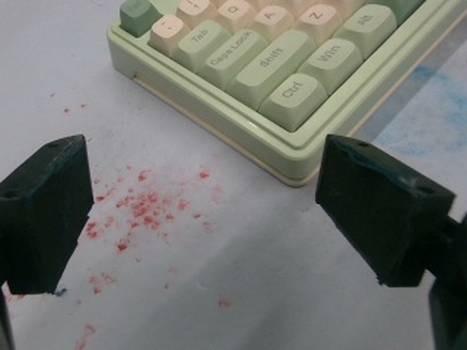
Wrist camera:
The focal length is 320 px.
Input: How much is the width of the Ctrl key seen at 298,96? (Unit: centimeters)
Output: Approximately 2.3 centimeters.
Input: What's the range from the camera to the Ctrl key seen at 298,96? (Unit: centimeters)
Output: Approximately 12.3 centimeters.
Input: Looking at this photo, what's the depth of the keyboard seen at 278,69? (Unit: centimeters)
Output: Approximately 13.2 centimeters.
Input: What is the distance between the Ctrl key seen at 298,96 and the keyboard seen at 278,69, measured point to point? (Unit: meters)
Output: Approximately 0.017 meters.
